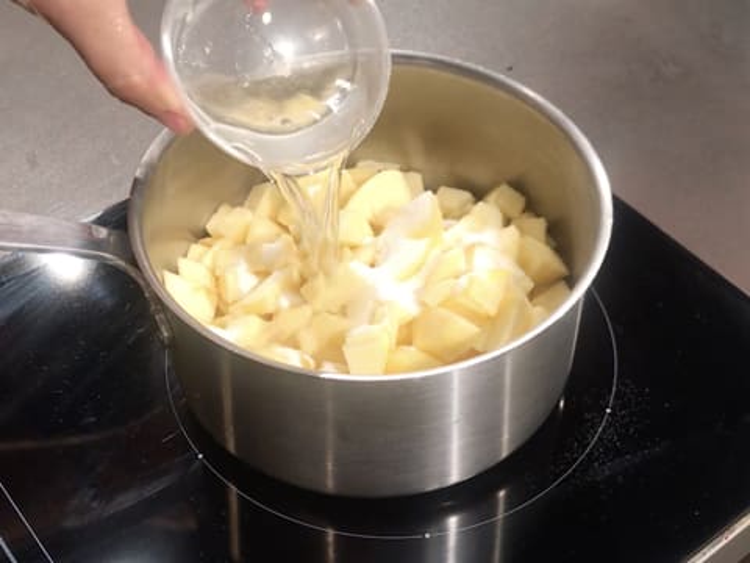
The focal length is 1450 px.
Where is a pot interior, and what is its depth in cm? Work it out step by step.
Location: (417, 139)
Edge pixels: (136, 186), (586, 149)
Size in pixels = √((586 − 136)² + (186 − 149)²) = 452 px
Real size ≈ 18.0 cm
Distance from the camera = focal length × real size / size in pixels = 1450 × 18.0 / 452 = 57.7 cm
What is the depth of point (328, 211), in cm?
54.5
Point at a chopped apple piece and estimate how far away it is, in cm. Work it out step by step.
Location: (444, 333)
Edge pixels: (413, 327), (475, 340)
Size in pixels = √((475 − 413)² + (340 − 327)²) = 63 px
Real size ≈ 2.3 cm
Distance from the camera = focal length × real size / size in pixels = 1450 × 2.3 / 63 = 52.9 cm
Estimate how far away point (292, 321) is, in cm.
53.9
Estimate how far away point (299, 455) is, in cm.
50.0
